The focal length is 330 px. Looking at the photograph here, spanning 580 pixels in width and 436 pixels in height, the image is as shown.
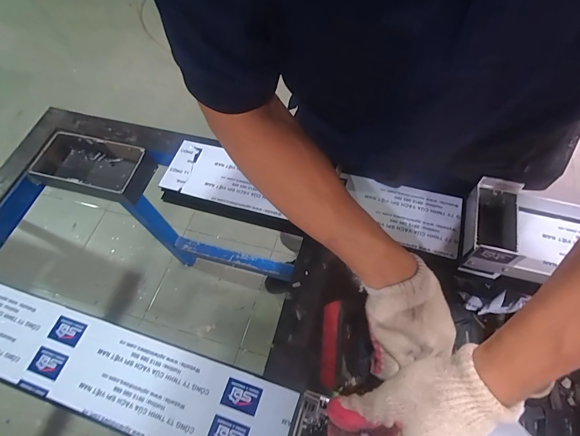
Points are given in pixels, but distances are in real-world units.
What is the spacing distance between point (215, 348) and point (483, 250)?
1.07 m

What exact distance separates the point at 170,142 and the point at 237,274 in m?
0.80

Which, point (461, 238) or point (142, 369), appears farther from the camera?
point (461, 238)

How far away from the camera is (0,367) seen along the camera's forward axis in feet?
1.38

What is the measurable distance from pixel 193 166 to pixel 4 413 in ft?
4.32

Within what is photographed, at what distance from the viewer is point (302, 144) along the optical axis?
335mm

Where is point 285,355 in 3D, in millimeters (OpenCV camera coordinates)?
(-6, 188, 448)

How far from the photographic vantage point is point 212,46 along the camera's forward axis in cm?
23.8

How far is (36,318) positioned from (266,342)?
897mm

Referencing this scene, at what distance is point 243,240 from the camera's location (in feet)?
4.75

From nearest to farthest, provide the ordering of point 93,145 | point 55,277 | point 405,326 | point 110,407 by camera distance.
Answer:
1. point 405,326
2. point 110,407
3. point 93,145
4. point 55,277

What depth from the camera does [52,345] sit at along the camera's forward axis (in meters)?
0.43

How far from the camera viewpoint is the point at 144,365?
0.41m

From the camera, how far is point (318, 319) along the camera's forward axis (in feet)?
1.54

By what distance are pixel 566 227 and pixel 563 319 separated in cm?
29.5

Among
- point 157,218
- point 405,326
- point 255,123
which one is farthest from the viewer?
point 157,218

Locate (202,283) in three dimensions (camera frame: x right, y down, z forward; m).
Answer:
(-0.361, 0.272, 1.371)

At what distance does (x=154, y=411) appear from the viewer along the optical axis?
1.253 feet

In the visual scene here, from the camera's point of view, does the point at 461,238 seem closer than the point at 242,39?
No

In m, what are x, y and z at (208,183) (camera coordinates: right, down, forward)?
(-0.128, -0.054, 0.527)

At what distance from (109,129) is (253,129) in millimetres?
486

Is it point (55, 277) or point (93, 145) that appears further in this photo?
point (55, 277)

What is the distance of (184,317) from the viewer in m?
1.30
